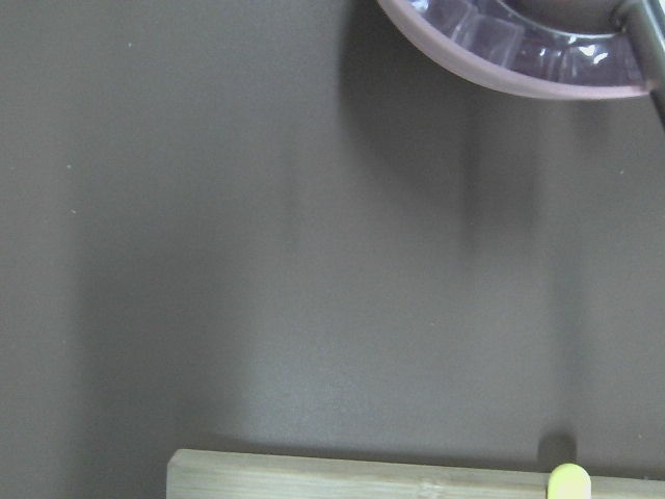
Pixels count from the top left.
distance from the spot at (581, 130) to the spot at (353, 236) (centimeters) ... 14
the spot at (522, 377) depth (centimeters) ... 27
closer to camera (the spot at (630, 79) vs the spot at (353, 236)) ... spot at (630, 79)
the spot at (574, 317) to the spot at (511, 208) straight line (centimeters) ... 7
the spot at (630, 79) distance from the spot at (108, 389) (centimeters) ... 30
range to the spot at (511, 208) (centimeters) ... 27
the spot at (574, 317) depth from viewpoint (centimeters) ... 27
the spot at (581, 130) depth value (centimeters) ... 26
